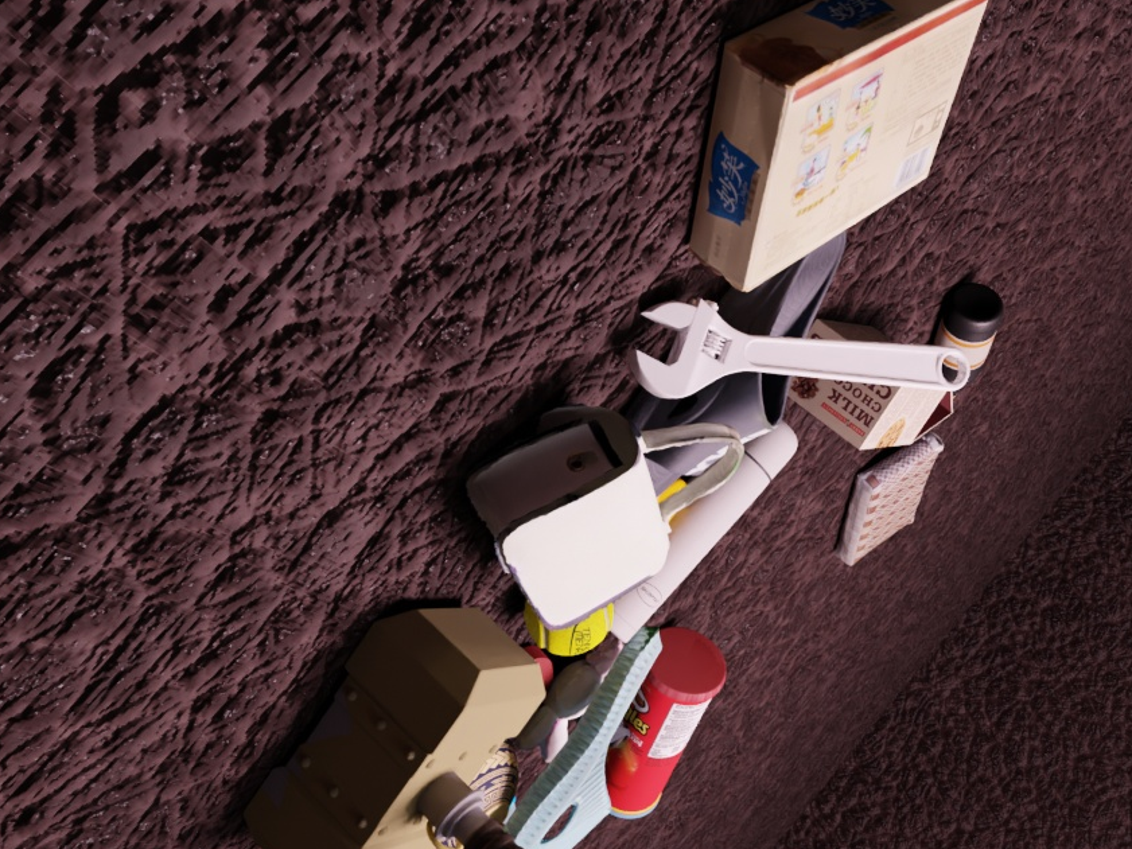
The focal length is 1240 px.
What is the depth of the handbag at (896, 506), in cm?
152.9
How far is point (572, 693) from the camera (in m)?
1.065
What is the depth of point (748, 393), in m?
0.856
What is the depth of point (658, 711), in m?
1.216
